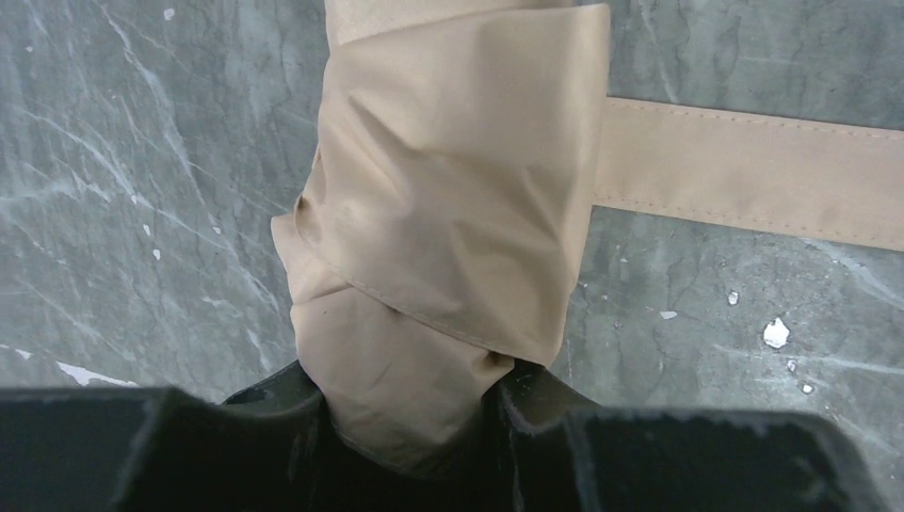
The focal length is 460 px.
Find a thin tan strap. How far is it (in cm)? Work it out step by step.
Position in the image: (789, 176)
Edges: (748, 229), (761, 115)
Span in the image = √((761 − 748)² + (229 − 115)²) = 115 px
Real span ≈ 3.0 cm
Distance = focal length × real span ÷ span in the image = 460 × 3.0 ÷ 115 = 12.0 cm
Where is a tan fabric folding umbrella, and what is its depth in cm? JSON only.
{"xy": [479, 141], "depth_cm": 8.0}
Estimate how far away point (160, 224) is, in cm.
18.8
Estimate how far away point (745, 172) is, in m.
0.12
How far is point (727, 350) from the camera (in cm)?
13.5
